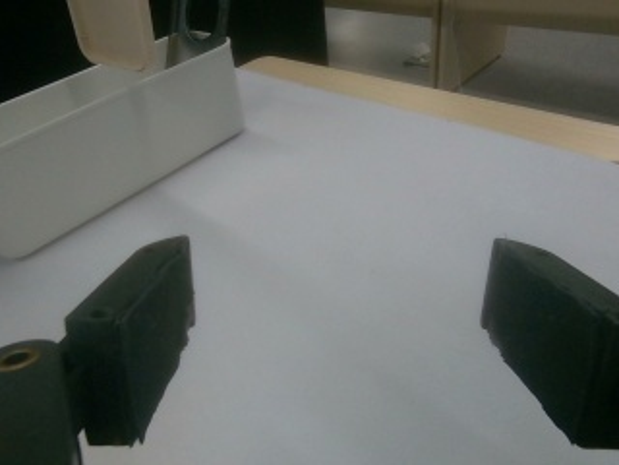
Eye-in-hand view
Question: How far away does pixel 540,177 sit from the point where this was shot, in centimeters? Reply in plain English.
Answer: From the viewpoint of this photo, pixel 540,177 is 33 cm away.

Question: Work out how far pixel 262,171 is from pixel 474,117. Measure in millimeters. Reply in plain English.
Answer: The 3D distance between pixel 262,171 and pixel 474,117 comes to 242 mm.

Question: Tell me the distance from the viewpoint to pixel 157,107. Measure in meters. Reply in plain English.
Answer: The range from the camera to pixel 157,107 is 0.37 m.

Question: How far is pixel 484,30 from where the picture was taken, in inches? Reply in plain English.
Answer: The distance from the camera to pixel 484,30 is 75 in.

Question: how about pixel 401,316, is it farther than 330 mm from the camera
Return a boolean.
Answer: False

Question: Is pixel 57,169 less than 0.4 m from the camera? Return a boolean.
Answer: True

